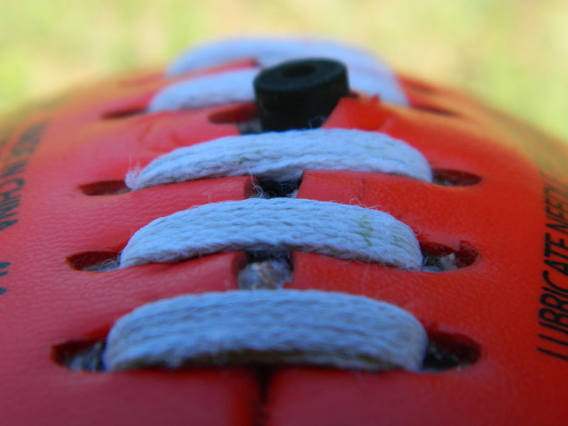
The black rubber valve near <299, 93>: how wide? 1.2 centimetres
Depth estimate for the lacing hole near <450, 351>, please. 9.8 centimetres
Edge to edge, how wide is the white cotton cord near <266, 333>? 0.7 centimetres
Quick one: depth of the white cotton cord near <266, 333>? 9.3 centimetres
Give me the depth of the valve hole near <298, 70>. 12.8 centimetres
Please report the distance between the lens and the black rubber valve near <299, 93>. 12.1 centimetres
